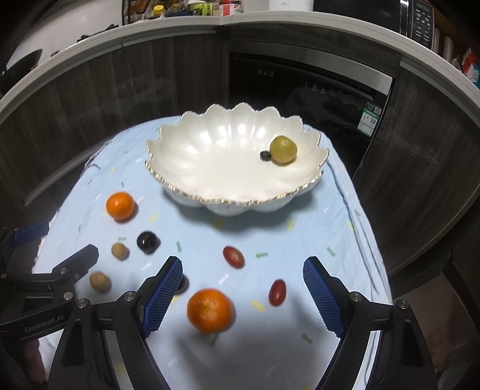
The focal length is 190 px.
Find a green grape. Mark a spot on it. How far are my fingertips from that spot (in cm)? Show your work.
Where the fingertips would meet: at (243, 259), depth ≈ 12.9 cm
Green grape: at (283, 149), depth ≈ 29.1 cm
Forward = object depth − fingertip depth = 29.1 − 12.9 = 16.2 cm
Right of the fingertips ≈ 6.8 cm
Down from the fingertips ≈ -13.3 cm
Distance = √(forward² + right² + down²) = √(16.2² + 6.8² + (-13.3)²) = 22.0 cm
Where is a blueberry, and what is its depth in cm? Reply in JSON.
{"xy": [265, 155], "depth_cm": 31.6}
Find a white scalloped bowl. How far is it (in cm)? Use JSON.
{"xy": [209, 162], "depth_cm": 32.3}
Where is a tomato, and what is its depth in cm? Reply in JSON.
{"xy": [233, 257], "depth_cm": 20.1}
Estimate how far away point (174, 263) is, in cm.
10.3
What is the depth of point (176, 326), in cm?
15.7
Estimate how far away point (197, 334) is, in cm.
15.4
